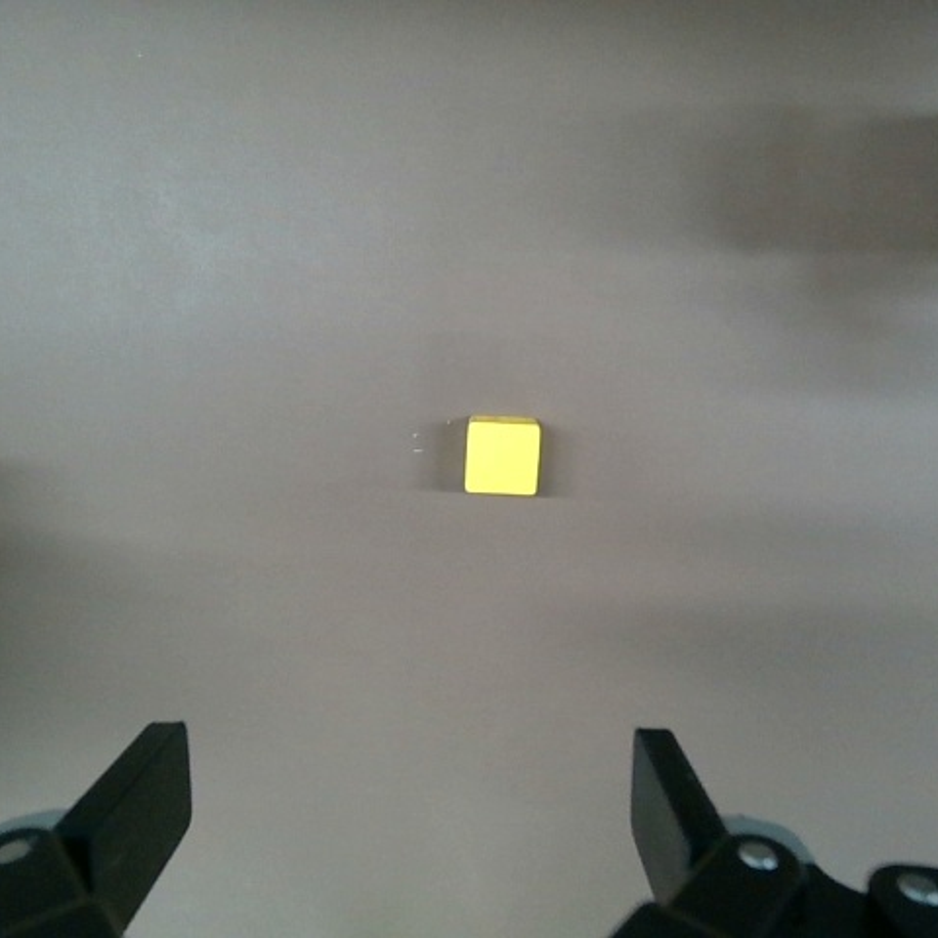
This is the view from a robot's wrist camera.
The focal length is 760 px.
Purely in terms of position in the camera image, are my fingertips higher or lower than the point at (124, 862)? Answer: higher
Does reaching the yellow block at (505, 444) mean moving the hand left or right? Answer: right
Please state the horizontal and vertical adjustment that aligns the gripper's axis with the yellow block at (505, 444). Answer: 40 mm right, 37 mm up
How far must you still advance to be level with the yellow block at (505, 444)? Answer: 362 mm
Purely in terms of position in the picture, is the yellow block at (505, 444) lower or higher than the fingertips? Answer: higher
